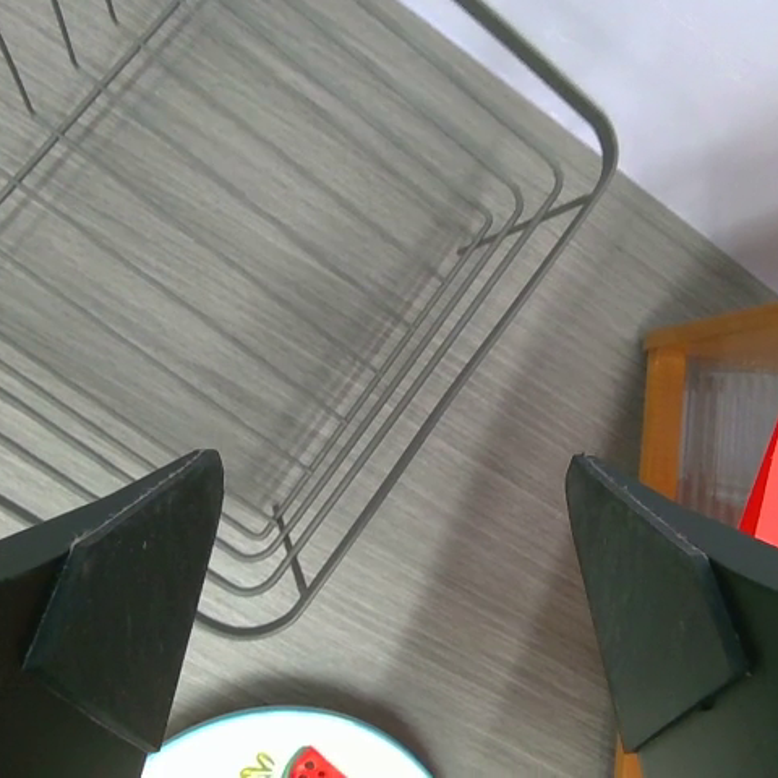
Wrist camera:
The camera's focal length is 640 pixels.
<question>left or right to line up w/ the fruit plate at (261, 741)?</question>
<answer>left</answer>
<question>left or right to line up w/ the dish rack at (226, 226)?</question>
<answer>left</answer>
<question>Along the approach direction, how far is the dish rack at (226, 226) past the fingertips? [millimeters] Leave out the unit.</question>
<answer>197</answer>
